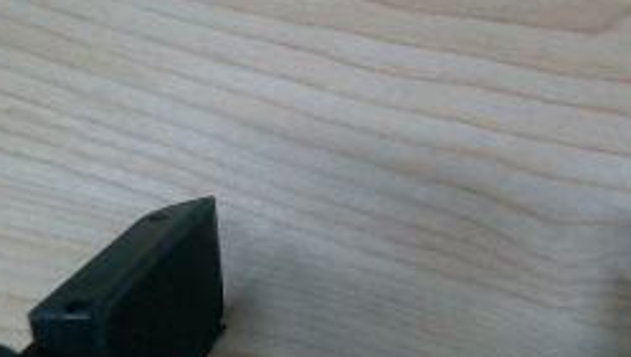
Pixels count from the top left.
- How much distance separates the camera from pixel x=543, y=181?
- about 4.3 in
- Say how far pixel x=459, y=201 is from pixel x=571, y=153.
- about 1.1 in
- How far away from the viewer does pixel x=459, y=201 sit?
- about 4.3 in
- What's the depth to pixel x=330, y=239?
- about 4.3 in
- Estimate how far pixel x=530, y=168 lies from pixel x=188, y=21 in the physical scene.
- about 3.6 in
